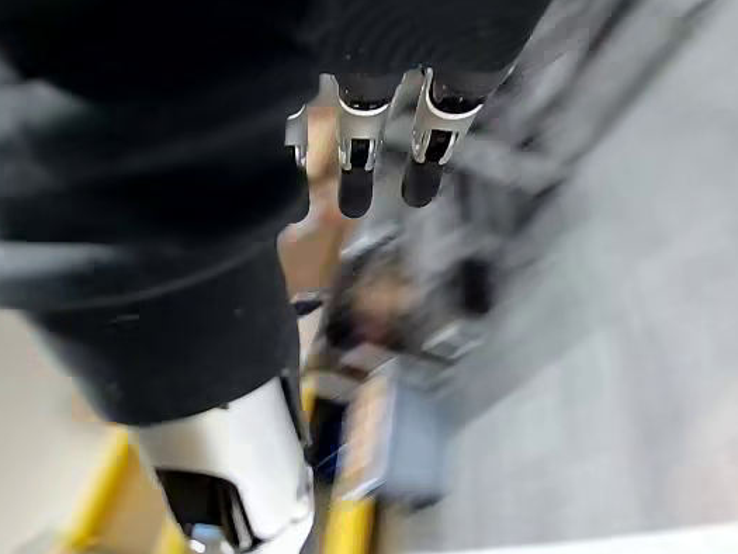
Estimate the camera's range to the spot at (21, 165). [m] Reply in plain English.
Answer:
From the viewpoint of this photo, the spot at (21, 165) is 0.045 m away.
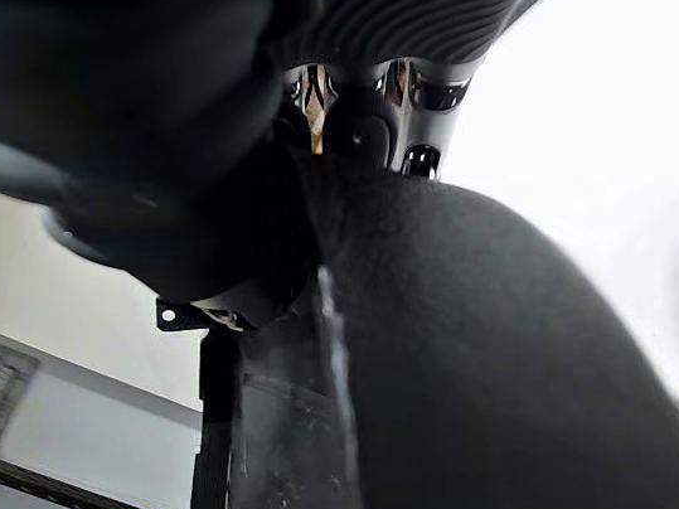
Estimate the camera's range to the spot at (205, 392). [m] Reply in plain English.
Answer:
From the viewpoint of this photo, the spot at (205, 392) is 0.129 m away.
